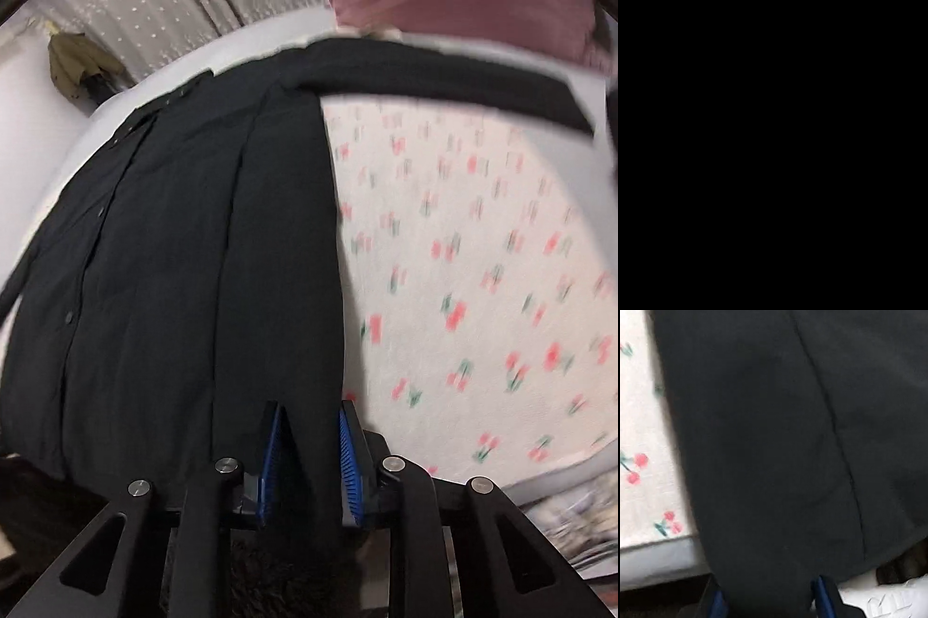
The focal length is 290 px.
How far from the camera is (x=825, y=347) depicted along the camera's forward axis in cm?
14.7

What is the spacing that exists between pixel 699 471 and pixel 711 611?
0.051 meters

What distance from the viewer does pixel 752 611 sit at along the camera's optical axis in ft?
0.324

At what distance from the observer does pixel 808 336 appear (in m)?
0.146

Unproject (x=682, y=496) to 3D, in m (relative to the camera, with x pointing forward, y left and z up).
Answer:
(0.108, 0.036, -0.012)

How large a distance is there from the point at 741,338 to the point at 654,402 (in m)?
0.051

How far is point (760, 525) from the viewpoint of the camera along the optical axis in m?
0.108

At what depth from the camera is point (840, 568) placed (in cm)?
11.4

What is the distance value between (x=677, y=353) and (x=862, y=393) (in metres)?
0.095

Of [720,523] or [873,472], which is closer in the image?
[720,523]

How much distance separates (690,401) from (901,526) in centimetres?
11.7

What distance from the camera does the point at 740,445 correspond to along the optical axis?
115mm

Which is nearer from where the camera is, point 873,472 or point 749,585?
point 749,585

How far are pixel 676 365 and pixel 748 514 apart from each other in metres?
0.071

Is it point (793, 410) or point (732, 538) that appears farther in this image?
point (793, 410)

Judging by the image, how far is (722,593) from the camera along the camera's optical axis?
0.307ft

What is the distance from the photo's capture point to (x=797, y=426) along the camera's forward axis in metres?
0.126

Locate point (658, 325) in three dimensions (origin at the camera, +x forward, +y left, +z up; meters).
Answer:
(0.115, 0.053, 0.068)

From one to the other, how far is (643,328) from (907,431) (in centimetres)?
14.9

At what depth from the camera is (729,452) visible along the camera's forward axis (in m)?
0.112

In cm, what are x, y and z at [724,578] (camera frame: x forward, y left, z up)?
(9.4, 1.8, -4.0)
